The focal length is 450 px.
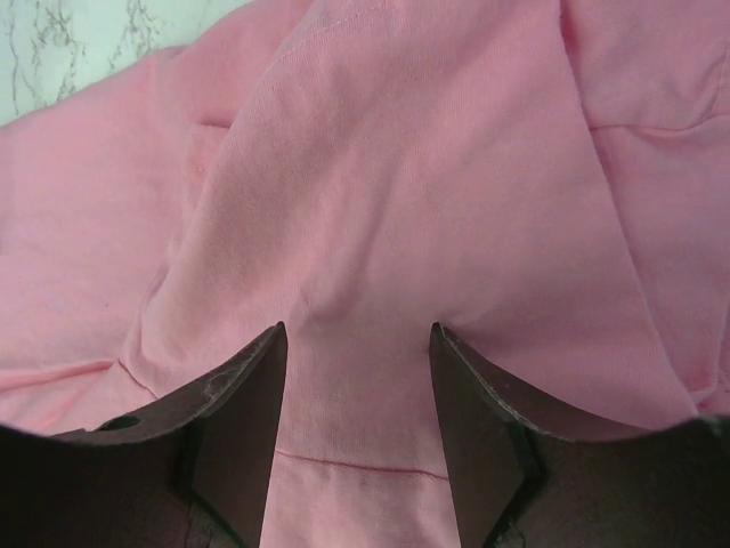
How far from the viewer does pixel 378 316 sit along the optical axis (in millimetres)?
154

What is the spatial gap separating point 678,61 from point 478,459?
0.402 feet

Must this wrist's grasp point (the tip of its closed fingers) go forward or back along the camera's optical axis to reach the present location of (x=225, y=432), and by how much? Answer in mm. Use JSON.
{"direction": "back", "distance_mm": 65}

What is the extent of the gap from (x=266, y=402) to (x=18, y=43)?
25.1 cm

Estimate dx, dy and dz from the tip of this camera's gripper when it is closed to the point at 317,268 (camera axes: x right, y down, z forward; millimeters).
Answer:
(-14, -23, 10)

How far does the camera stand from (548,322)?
5.39 inches

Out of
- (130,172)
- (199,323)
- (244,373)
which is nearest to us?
(244,373)

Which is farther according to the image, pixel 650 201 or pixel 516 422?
pixel 650 201

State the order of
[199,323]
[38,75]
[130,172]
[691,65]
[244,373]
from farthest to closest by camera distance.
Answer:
[38,75]
[130,172]
[199,323]
[691,65]
[244,373]

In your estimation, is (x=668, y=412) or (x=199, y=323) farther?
(x=199, y=323)

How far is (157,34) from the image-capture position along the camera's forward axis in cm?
19.7

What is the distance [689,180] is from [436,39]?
85 millimetres

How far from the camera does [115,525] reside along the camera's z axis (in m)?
0.054

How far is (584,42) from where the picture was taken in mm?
133

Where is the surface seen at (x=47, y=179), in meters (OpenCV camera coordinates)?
(-0.166, -0.050, 0.232)

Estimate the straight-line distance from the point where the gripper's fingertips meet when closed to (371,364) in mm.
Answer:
13

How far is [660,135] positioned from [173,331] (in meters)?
0.184

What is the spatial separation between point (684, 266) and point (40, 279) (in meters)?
0.290

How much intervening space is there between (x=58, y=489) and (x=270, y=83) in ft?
0.463

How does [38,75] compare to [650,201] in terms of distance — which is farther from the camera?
[38,75]

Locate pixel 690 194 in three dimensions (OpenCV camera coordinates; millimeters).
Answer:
(93, -23, 125)

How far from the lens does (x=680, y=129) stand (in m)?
0.125

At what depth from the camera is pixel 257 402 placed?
10.7 centimetres

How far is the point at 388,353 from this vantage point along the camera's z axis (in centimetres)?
15.4

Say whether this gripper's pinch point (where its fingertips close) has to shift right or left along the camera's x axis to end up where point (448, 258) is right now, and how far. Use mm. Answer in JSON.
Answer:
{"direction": "right", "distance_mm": 30}

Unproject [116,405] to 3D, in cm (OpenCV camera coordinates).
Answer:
(-11.5, 6.1, 20.7)

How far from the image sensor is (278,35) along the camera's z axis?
171 mm
